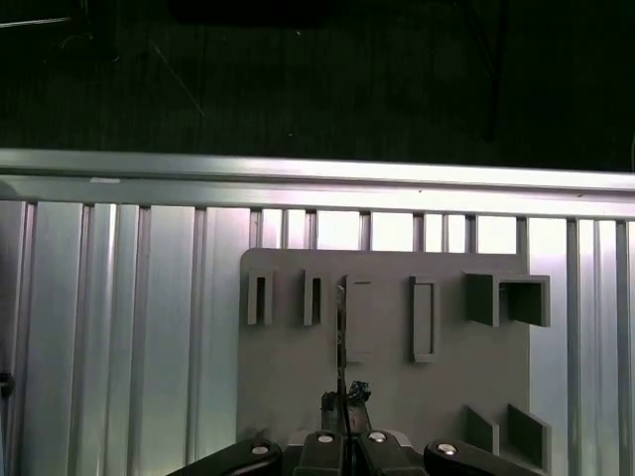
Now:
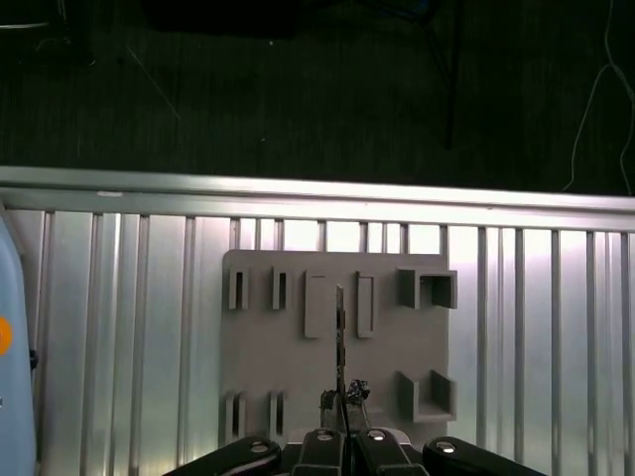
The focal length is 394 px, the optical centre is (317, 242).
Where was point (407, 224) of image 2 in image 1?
[474, 216]
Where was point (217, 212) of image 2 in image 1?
[234, 202]
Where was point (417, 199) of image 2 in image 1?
[486, 184]
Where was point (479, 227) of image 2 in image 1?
[568, 219]
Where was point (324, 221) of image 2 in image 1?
[369, 212]
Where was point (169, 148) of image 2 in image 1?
[192, 145]
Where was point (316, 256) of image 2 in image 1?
[358, 256]
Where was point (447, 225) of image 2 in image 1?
[527, 217]
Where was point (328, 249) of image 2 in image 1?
[374, 248]
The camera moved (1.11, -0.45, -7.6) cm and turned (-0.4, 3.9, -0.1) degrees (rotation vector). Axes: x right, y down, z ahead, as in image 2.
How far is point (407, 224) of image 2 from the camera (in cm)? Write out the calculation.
In image 1: (474, 216)
Lens distortion: small
With the camera's turn undone = (474, 216) rotated by (0.4, -3.9, 0.1) degrees = (444, 214)
Shift in x = 444 - 407 = 37 px
Pixels from centre = 444 - 317 = 127 px
Depth = (focal length × move right - pixels from centre × move ahead) / shift = (394 × 1.11 - 127 × (-7.6)) / 37 = (437.34 - (-965.2)) / 37 = 1402.54 / 37 = 37.9 cm
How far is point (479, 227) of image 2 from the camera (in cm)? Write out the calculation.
In image 1: (568, 219)
Lens distortion: small
With the camera's turn undone = (568, 219) rotated by (0.4, -3.9, 0.1) degrees = (532, 218)
Shift in x = 532 - 479 = 53 px
Pixels from centre = 532 - 317 = 215 px
Depth = (focal length × move right - pixels from centre × move ahead) / shift = (394 × 1.11 - 215 × (-7.6)) / 53 = (437.34 - (-1634)) / 53 = 2071.34 / 53 = 39.1 cm
